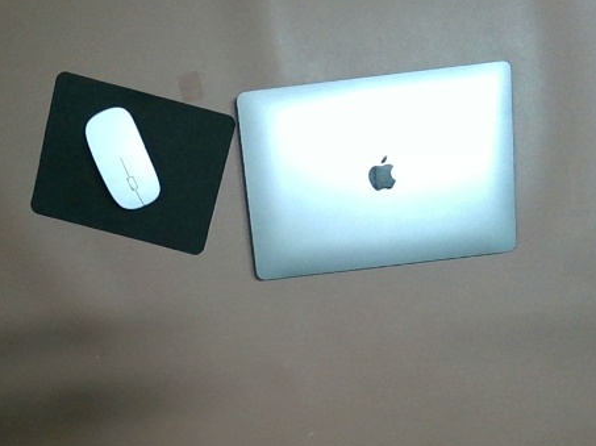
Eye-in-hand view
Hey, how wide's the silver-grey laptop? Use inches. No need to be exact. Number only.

8

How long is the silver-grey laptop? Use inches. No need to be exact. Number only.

12

